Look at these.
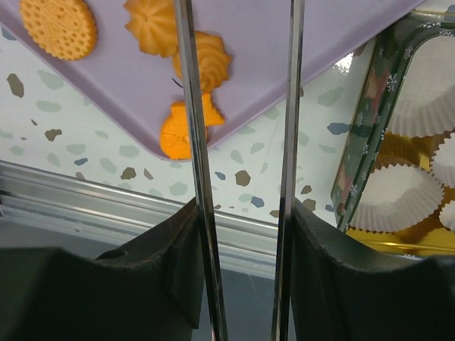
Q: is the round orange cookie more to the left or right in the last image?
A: left
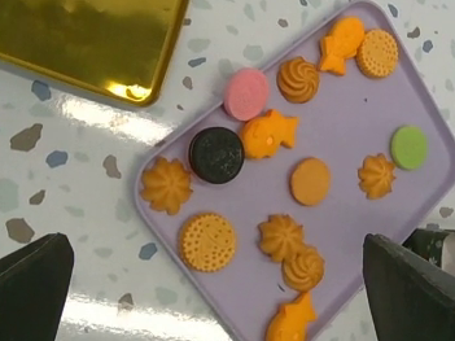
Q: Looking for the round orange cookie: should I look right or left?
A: right
